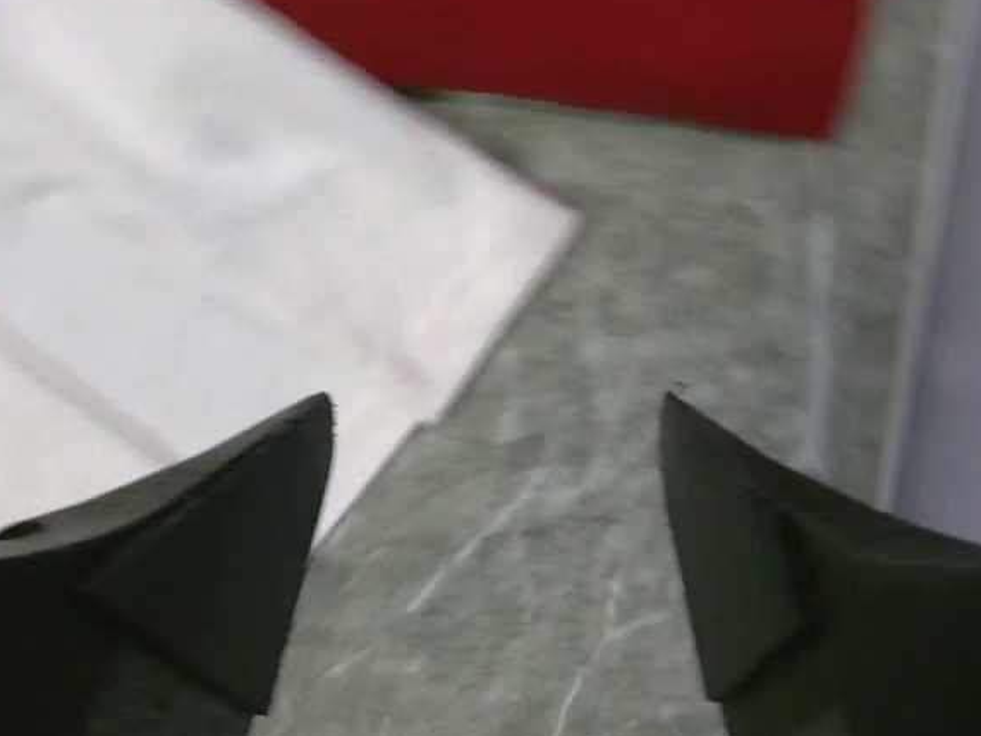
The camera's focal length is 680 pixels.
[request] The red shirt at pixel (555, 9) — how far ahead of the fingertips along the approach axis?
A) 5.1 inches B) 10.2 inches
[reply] A) 5.1 inches
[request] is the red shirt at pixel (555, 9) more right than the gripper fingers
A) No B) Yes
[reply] B) Yes
